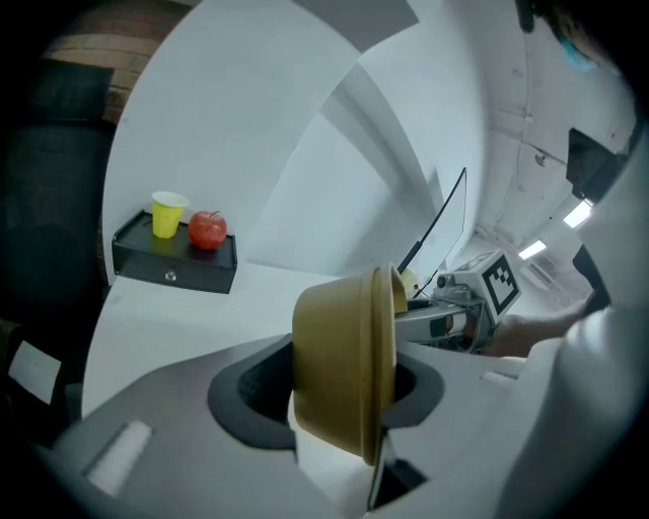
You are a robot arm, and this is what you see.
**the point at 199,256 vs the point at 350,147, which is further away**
the point at 350,147

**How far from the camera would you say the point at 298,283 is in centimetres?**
around 51.5 cm

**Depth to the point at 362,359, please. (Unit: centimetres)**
around 6.9 cm

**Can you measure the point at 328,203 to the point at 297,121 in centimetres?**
around 43.0 cm

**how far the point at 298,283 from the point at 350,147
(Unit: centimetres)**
around 62.1 cm

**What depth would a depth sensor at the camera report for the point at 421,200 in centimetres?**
around 105.2 cm

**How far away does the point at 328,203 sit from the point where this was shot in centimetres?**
around 70.9 cm

